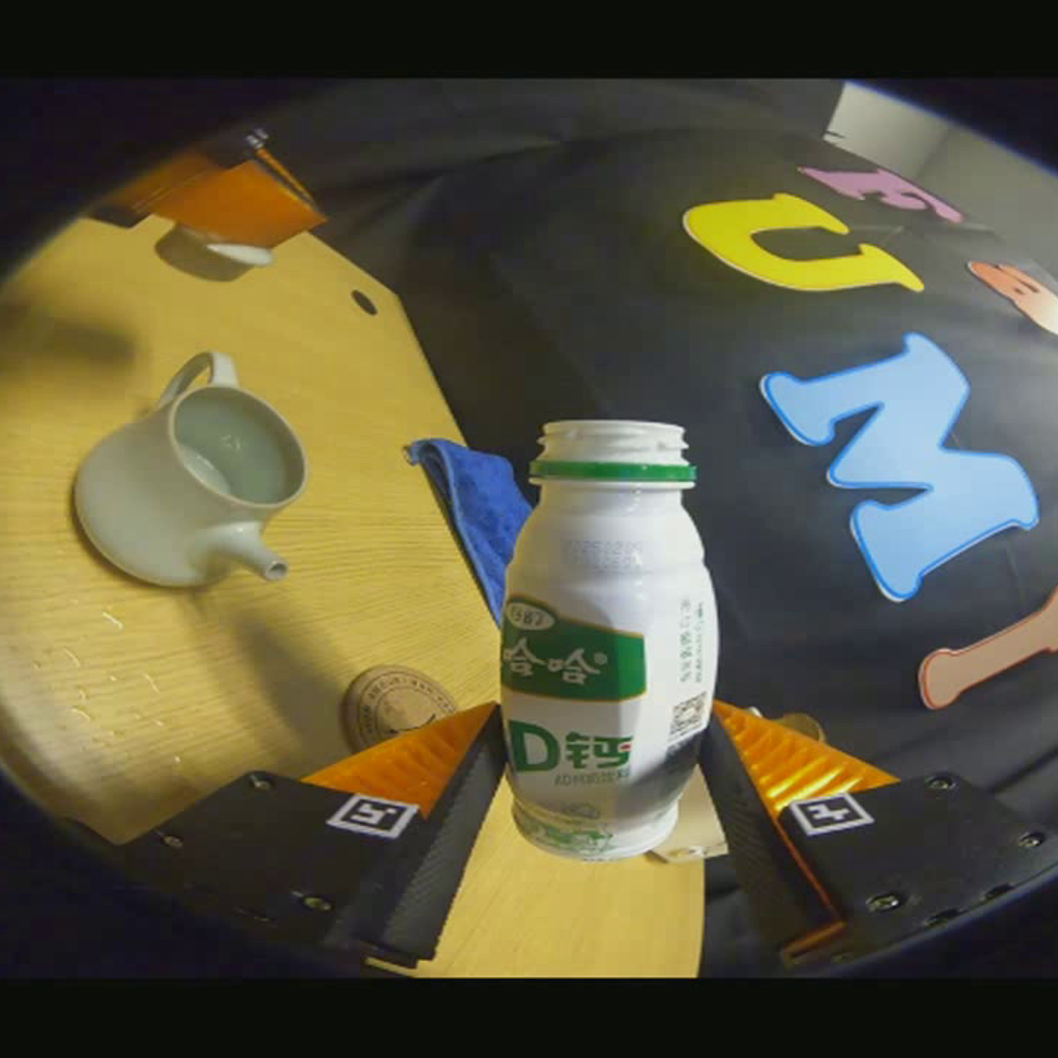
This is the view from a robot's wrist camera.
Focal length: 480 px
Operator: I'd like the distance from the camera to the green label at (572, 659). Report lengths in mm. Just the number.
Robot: 105
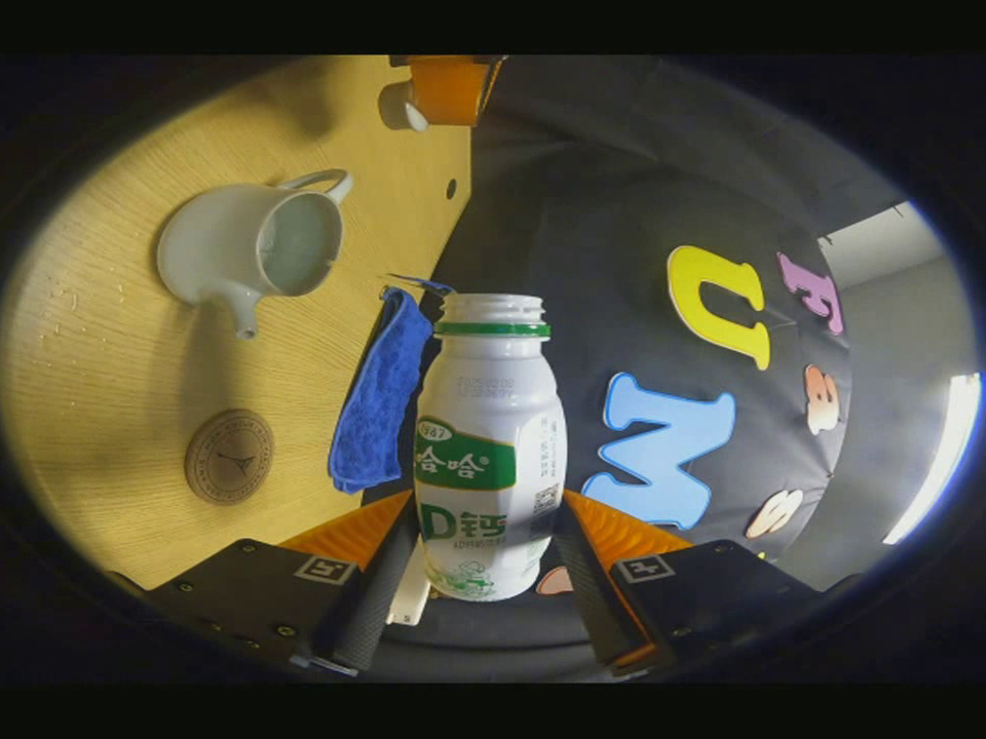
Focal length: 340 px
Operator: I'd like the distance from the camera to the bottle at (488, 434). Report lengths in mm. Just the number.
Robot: 102
